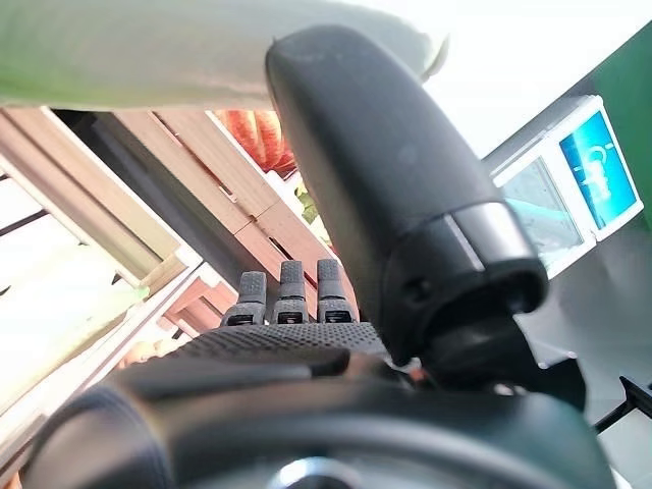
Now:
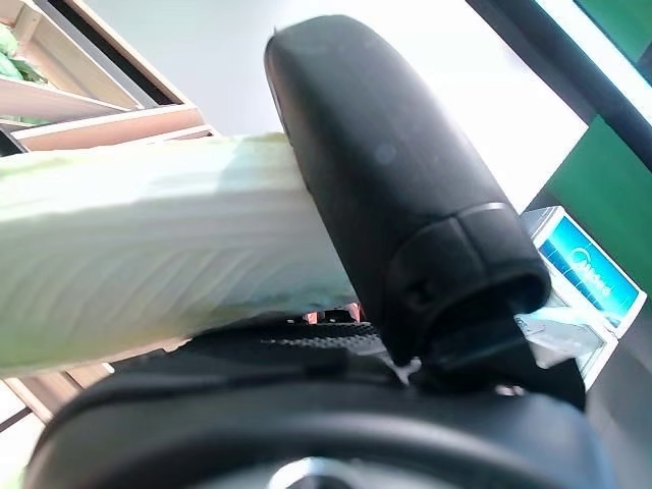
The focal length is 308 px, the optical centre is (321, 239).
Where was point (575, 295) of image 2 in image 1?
[574, 195]
